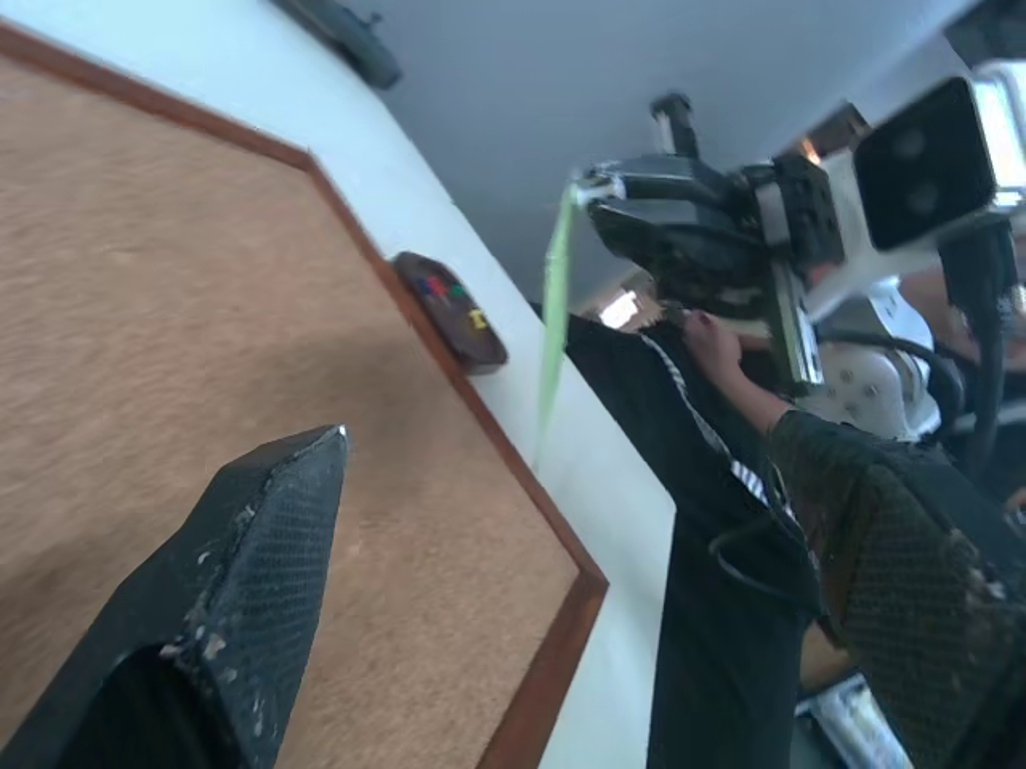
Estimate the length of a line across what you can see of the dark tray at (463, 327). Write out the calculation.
Real span ≈ 9.6 cm
Edges: (411, 252), (494, 372)
Span in pixels = √((494 - 411)² + (372 - 252)²) = 146 px
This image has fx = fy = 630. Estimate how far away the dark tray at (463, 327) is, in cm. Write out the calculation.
Distance = focal length · real span / span in pixels = 630 · 9.6 / 146 = 41.4 cm
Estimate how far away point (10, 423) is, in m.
0.13
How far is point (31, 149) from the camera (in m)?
0.18
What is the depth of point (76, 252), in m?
0.17
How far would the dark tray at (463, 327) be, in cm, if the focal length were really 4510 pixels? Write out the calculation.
Distance = focal length · real span / span in pixels = 4510 · 9.6 / 146 = 296.5 cm
